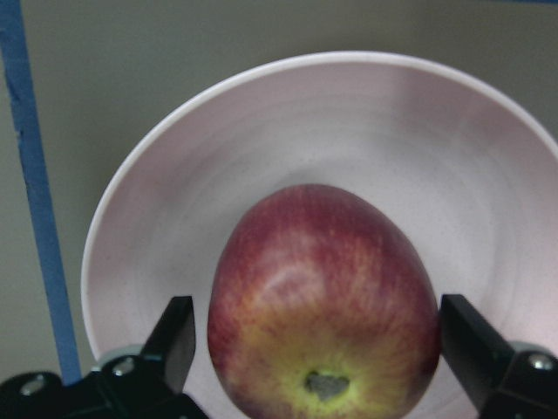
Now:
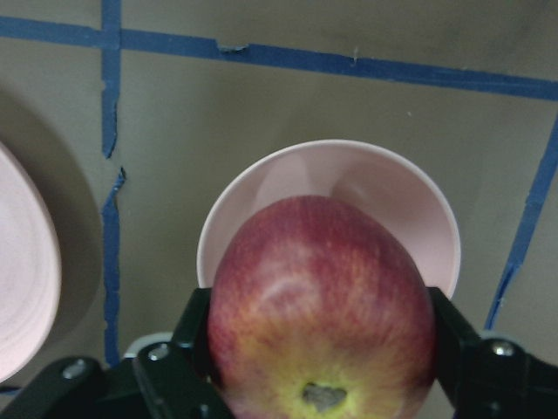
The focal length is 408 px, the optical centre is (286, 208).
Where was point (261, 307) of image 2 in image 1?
moved
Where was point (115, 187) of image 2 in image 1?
out of view
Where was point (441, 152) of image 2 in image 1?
out of view
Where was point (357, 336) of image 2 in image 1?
moved
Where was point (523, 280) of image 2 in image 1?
out of view
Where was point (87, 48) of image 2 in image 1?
out of view
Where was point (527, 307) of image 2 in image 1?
out of view
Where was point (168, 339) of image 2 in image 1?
on the gripper
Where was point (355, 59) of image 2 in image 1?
out of view
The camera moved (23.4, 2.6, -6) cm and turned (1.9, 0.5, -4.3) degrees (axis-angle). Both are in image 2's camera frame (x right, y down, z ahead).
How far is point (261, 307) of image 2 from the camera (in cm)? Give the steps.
In image 1: it moved, so can't triangulate
Estimated depth ≈ 10.6 cm
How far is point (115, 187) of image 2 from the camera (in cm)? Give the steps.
In image 1: out of view, so can't triangulate
Estimated depth ≈ 23.1 cm
